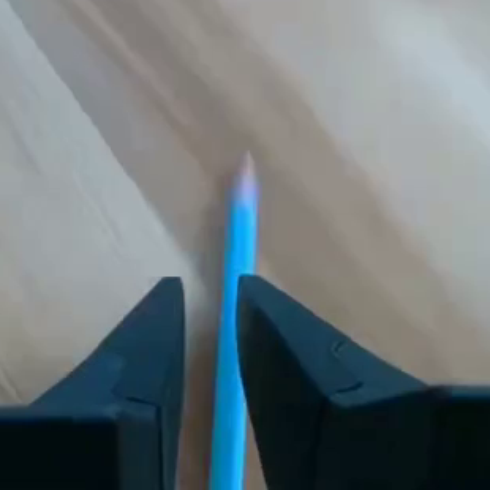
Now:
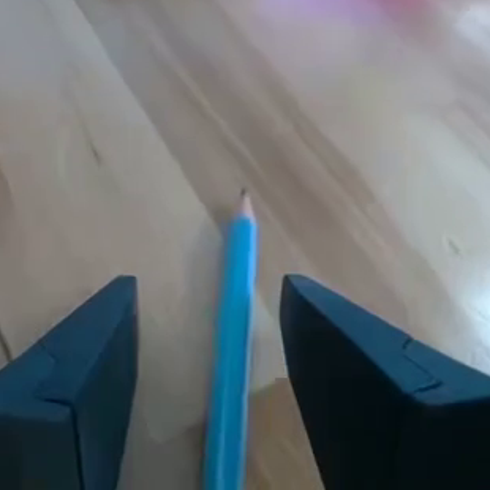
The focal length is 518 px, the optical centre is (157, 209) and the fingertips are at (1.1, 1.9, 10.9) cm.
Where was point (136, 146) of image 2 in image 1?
[63, 135]
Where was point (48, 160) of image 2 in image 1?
out of view
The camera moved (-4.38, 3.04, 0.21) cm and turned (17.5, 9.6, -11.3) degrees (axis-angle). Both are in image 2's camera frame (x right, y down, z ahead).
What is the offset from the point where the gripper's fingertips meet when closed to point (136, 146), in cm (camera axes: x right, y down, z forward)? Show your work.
Match in image 1: (63, 135)
Lens distortion: small
Corrected for the turn = (63, 135) rotated by (-17.5, -9.6, 11.3) degrees = (-29, 267)
Shift in x = -29 - 136 = -165 px
Pixels from centre = -29 - 157 = -186 px
Depth = (focal length * move right - pixels from centre * move ahead) / shift = (518 * (-4.38) - (-186) * 0.21) / (-165) = (-2268.84 - (-39.06)) / (-165) = -2229.78 / (-165) = 13.5 cm
Right of the camera = (x - centre x) * depth / focal length = (136 - 157) * 13.5 / 518 = -0.5 cm
Down from the camera = (y - centre y) * depth / focal length = (146 - 209) * 13.5 / 518 = -1.6 cm
From the fingertips = (right, down, depth) - fingertips = (-0.5, -1.6, 13.5) - (1.1, 1.9, 10.9) = (-1.6, -3.5, 2.6) cm
If I closed now, would that point be between the fingertips? no
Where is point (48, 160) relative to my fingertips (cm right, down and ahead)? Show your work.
Match in image 1: out of view, so can't triangulate
Estimated depth ~ 12.7 cm
Right of the camera = (x - centre x) * depth / focal length = (48 - 157) * 12.7 / 518 = -2.7 cm
Down from the camera = (y - centre y) * depth / focal length = (160 - 209) * 12.7 / 518 = -1.2 cm
From the fingertips = (right, down, depth) - fingertips = (-2.7, -1.2, 12.7) - (1.1, 1.9, 10.9) = (-3.8, -3.1, 1.8) cm
If I closed now, would that point be between the fingertips? no
